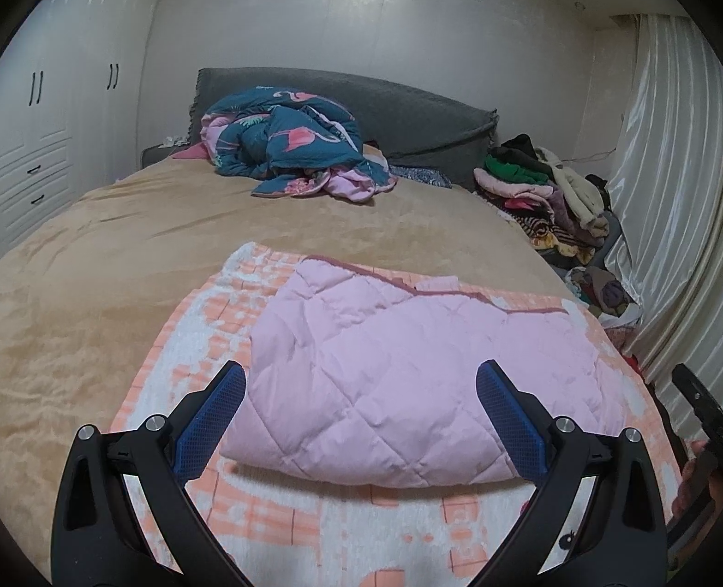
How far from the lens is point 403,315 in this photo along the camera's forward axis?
13.46 inches

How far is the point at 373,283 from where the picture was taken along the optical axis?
1.251 feet

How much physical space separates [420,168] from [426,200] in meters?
0.649

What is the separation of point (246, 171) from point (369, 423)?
1.169 meters

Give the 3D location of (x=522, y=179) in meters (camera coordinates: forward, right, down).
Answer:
(1.398, 0.965, -0.675)

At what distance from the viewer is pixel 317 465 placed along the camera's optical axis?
0.195m

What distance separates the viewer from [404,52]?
1446mm

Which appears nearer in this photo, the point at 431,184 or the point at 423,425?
the point at 423,425

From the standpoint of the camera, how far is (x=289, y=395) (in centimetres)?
21.0

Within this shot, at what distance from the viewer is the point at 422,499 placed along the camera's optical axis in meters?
0.233

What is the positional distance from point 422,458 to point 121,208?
40.28 inches

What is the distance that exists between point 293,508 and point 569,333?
48.1 centimetres

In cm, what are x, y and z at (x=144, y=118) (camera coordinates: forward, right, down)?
(151.2, -184.4, -147.3)

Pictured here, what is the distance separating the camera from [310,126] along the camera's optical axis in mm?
962

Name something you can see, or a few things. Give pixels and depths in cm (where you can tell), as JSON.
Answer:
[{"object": "bed", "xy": [106, 279]}, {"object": "teal flamingo quilt", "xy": [290, 140], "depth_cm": 89.9}, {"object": "pink quilted garment", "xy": [396, 380], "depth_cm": 25.1}, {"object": "peach checked blanket", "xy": [248, 505], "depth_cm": 19.3}]

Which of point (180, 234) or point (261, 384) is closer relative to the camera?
point (261, 384)

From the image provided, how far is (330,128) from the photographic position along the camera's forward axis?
1095 mm
